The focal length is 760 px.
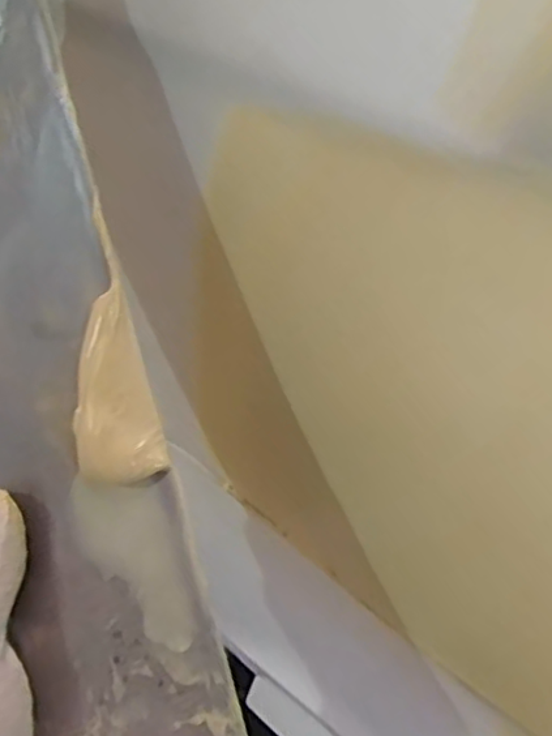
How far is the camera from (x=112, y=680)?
0.951ft

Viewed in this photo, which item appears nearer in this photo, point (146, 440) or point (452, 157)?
point (452, 157)

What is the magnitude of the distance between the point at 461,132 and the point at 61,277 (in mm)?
152

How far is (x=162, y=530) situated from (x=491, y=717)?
169 millimetres

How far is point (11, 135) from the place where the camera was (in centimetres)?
28.5

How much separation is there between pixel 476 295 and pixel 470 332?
0.01 meters

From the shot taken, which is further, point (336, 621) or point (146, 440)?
point (336, 621)

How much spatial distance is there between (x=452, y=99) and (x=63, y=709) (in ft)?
0.86

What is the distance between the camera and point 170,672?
0.28 metres

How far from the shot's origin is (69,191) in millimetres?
281

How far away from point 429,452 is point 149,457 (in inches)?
3.92

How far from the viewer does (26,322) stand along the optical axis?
0.29 meters

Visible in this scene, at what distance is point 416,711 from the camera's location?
1.351 ft

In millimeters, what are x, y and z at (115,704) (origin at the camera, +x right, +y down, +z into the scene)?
(-62, 128, 290)

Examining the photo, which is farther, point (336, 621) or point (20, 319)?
point (336, 621)

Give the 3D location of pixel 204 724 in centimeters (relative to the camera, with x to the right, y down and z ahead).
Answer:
(-2.7, 13.1, 28.2)

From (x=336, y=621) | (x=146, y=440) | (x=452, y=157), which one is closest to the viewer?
(x=452, y=157)

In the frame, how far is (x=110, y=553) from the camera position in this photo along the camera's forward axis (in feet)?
0.94

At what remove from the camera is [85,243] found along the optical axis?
279 millimetres

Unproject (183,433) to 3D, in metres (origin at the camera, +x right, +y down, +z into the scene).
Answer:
(-0.053, 0.037, 0.428)

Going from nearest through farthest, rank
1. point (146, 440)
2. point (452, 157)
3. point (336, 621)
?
point (452, 157), point (146, 440), point (336, 621)

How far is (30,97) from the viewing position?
279 millimetres

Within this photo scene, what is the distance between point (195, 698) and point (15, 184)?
0.21m
